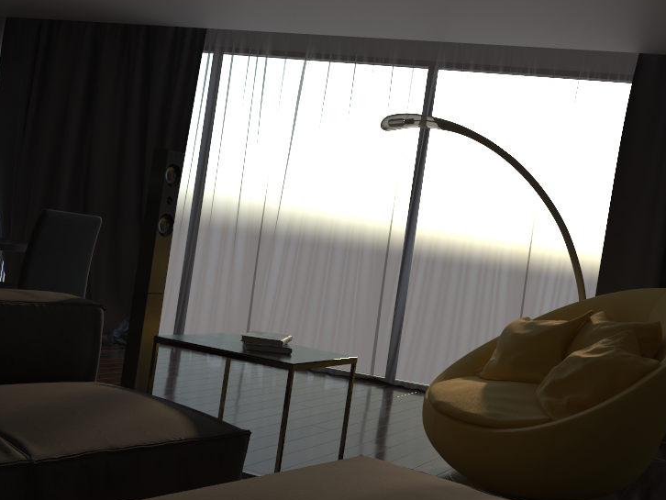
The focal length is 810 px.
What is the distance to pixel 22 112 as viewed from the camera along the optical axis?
7.44m

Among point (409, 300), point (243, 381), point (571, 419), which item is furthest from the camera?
point (409, 300)

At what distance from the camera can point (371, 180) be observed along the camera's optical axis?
6.23 metres

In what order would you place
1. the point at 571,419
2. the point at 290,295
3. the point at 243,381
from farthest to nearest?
the point at 290,295 > the point at 243,381 > the point at 571,419

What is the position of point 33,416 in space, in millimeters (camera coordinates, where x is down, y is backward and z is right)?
(430, -2235, -762)

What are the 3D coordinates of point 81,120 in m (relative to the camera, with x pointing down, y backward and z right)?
(-1.07, -7.16, -2.06)

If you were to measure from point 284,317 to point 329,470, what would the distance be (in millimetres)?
4497

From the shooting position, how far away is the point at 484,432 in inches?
124

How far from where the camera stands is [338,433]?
14.2 ft

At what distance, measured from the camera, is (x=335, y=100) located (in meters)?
6.47

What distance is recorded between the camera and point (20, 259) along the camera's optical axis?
23.7 feet

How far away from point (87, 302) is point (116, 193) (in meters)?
4.17

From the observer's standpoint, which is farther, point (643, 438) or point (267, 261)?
point (267, 261)

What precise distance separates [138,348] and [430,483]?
1.73 meters

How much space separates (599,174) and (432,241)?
4.41ft

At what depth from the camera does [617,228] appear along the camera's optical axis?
16.8 feet

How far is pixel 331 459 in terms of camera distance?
12.4 ft

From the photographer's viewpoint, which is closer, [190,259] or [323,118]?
[323,118]

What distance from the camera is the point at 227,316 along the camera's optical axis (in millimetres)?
6701

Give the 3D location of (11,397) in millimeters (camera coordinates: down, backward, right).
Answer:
(403, -2365, -862)

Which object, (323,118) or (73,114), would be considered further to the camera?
(73,114)

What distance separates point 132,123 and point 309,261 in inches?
73.9

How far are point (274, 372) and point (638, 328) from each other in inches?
129
